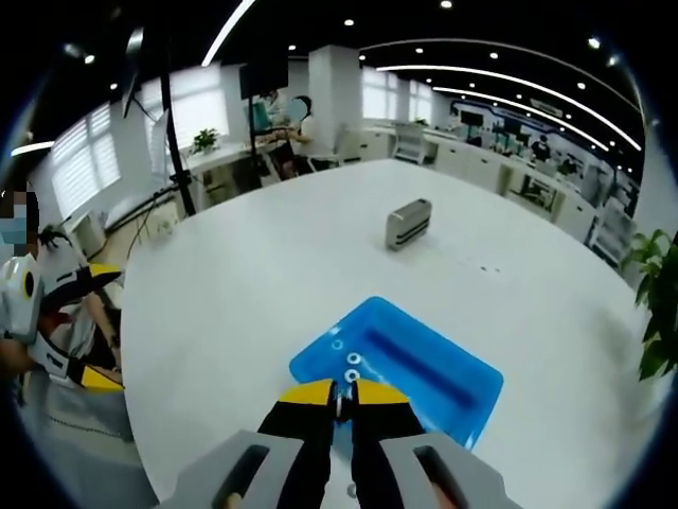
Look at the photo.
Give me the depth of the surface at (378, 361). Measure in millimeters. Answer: about 232 mm
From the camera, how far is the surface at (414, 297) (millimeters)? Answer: about 307 mm
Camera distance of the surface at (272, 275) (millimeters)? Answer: about 348 mm
